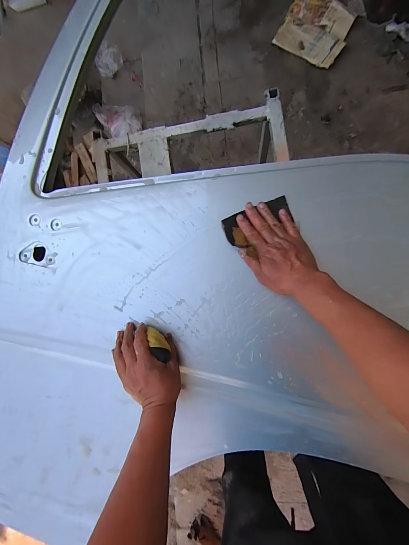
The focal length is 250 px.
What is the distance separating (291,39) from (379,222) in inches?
49.23

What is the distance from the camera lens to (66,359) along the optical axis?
1.838ft

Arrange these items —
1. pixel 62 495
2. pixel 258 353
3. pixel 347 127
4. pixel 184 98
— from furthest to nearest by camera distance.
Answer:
pixel 184 98
pixel 347 127
pixel 62 495
pixel 258 353

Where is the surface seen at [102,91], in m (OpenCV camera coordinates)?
(-0.604, -1.073, 1.499)

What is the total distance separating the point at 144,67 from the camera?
4.281 feet

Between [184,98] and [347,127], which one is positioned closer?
[347,127]

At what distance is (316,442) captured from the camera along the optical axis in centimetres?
50.0

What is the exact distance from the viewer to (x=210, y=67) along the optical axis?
1275 mm

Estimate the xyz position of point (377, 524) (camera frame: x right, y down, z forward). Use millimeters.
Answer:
(274, 398, 399)

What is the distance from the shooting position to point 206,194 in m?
0.531

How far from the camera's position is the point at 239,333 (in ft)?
1.707

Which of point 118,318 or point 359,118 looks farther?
point 359,118

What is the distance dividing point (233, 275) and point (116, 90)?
155.4 centimetres

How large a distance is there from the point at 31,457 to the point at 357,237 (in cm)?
86.1

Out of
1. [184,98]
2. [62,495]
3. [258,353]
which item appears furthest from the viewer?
[184,98]

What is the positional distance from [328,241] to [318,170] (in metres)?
0.145

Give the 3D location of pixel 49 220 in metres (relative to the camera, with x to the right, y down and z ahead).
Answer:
(-0.346, -0.115, 0.563)

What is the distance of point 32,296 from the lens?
0.559 m

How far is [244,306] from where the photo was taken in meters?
0.519

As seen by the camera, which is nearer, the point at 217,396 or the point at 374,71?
the point at 217,396

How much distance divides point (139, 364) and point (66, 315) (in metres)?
0.216

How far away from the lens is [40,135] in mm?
572

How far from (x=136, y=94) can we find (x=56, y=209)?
1.261 metres
